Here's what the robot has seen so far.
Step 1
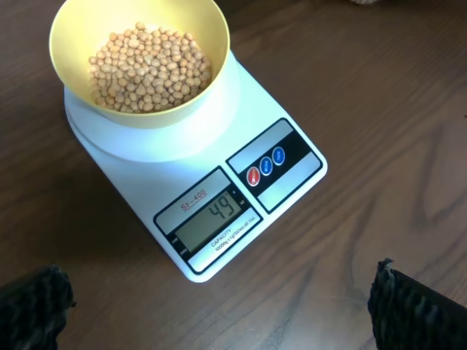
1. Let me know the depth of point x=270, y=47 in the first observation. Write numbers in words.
Three hundred twenty-six millimetres.
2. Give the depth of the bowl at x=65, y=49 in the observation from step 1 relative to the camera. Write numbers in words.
Two hundred ten millimetres.
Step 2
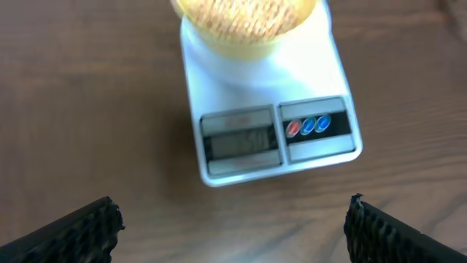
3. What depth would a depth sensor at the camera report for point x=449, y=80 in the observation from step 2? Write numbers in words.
Two hundred sixty-six millimetres.
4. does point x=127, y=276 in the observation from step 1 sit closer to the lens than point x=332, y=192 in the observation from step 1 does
Yep.
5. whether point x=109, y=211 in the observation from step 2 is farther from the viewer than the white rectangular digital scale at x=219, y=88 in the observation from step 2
Nope.
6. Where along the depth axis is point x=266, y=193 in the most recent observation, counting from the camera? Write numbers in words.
Two hundred twenty-one millimetres.
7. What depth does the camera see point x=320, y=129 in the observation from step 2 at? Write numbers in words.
Two hundred twenty-two millimetres.
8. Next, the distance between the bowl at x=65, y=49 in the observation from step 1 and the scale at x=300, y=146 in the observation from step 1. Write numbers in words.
One hundred ninety-two millimetres.
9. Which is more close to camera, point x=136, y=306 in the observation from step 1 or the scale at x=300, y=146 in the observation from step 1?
Point x=136, y=306 in the observation from step 1.
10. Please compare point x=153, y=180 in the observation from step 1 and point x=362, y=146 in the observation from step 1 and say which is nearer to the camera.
Point x=153, y=180 in the observation from step 1.
